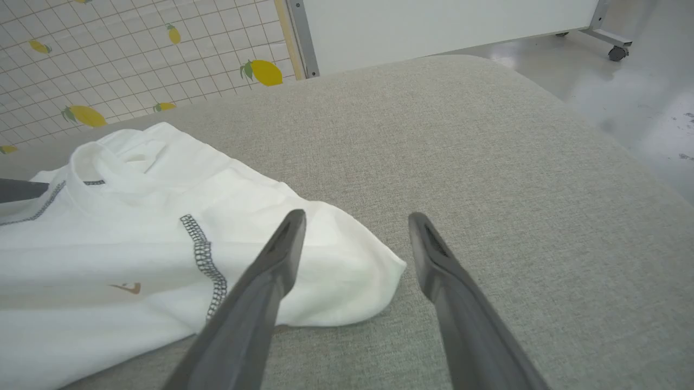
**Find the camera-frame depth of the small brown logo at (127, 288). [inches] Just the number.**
6.0

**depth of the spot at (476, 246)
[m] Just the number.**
0.169

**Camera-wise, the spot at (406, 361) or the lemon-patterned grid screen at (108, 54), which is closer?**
spot at (406, 361)

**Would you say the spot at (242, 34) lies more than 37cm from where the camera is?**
yes

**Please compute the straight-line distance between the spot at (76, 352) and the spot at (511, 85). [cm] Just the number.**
42.6

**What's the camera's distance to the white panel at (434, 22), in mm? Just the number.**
960

